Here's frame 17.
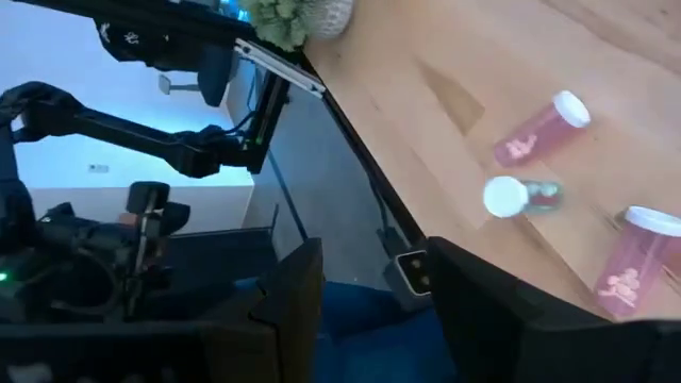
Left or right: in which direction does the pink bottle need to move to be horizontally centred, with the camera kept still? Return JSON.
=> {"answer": "left"}
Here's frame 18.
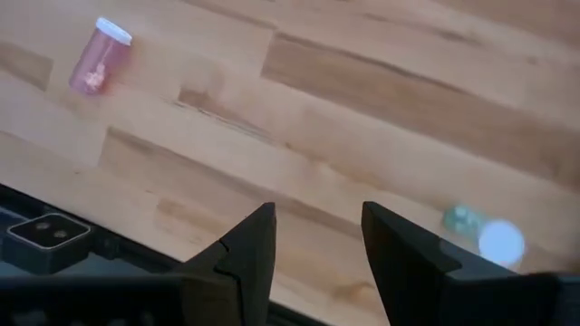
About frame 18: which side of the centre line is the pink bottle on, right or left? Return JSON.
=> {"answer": "left"}
